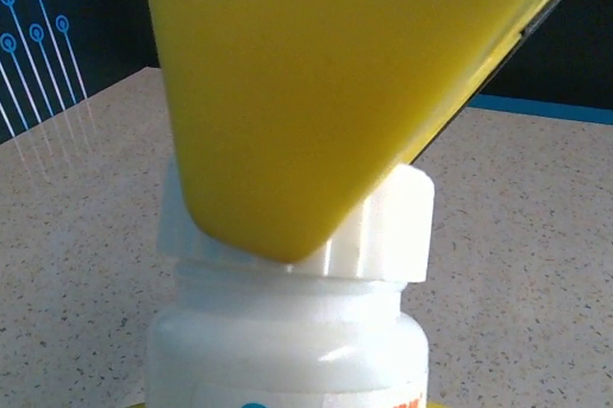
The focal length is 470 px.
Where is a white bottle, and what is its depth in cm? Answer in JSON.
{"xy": [287, 371], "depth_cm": 5.8}
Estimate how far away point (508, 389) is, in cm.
23.1
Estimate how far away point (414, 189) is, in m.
0.064
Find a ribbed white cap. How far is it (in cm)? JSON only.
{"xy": [380, 243], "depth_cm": 6.1}
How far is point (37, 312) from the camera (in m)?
0.291
